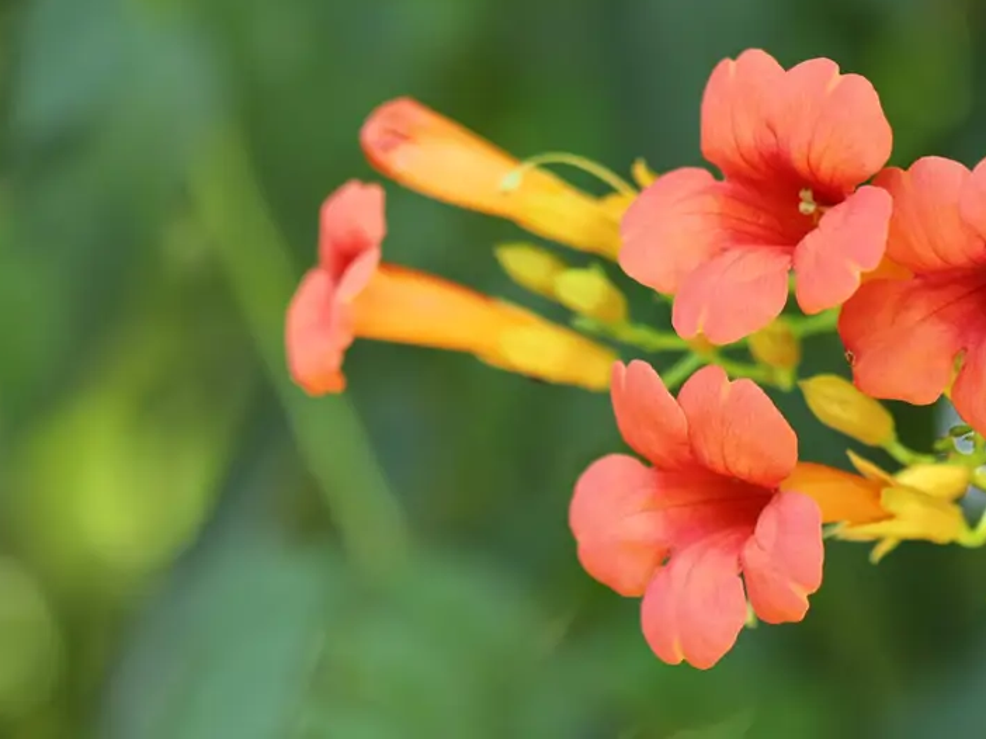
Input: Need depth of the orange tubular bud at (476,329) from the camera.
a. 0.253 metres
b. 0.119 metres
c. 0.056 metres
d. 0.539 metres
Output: d. 0.539 metres
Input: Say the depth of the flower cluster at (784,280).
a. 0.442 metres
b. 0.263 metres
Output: a. 0.442 metres
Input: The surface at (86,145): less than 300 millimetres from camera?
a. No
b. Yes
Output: a. No
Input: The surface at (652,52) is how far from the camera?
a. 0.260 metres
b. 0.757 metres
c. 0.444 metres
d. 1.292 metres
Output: b. 0.757 metres
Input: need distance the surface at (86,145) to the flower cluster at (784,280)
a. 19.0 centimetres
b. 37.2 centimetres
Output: b. 37.2 centimetres
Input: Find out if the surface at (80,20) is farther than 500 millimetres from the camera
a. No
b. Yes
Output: b. Yes
